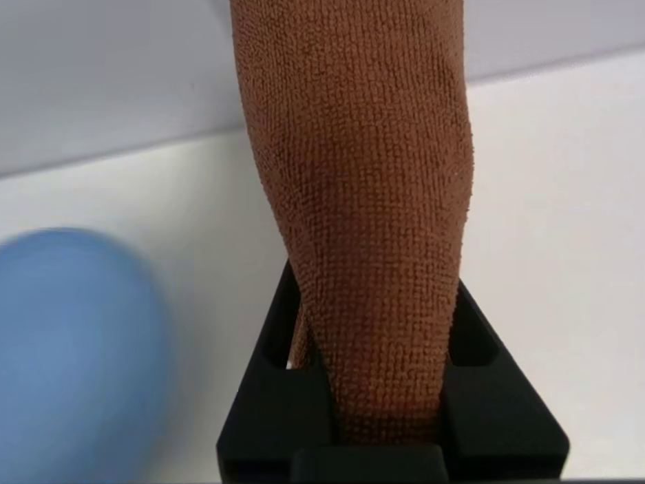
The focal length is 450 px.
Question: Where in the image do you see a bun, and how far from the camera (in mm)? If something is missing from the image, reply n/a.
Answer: n/a

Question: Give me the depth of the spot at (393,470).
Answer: 59 millimeters

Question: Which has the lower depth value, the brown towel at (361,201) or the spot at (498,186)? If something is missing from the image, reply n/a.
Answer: The brown towel at (361,201)

